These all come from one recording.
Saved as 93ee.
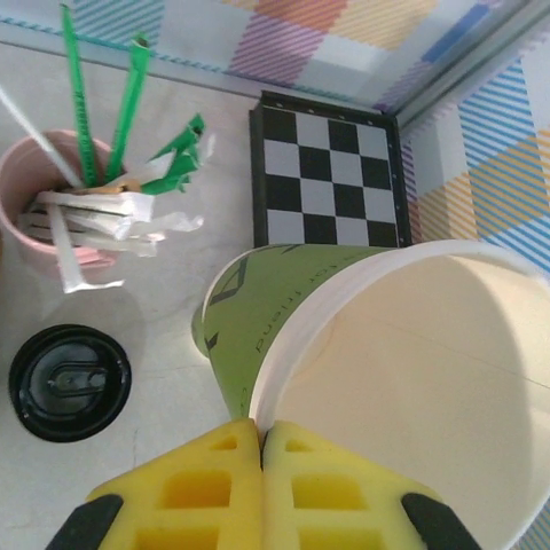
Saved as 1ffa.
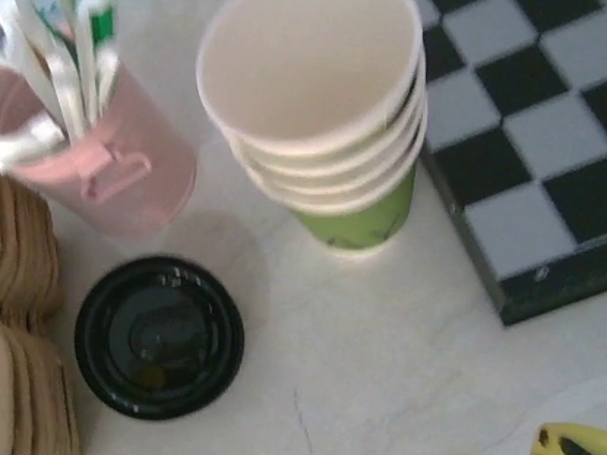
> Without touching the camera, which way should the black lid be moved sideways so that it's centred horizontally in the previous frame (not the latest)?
Right.
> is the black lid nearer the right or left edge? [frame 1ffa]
Left.
